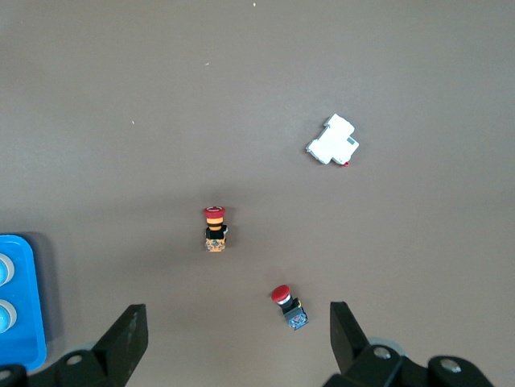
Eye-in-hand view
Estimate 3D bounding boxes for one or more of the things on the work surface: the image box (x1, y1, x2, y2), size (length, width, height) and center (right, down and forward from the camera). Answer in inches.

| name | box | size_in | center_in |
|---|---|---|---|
| toy figurine | [204, 206, 229, 252] | [3.1, 1.4, 1.2] | [-2.9, 2.5, 22.3] |
| toy figurine | [271, 285, 308, 331] | [3.2, 1.5, 1.3] | [2.4, 8.3, 23.0] |

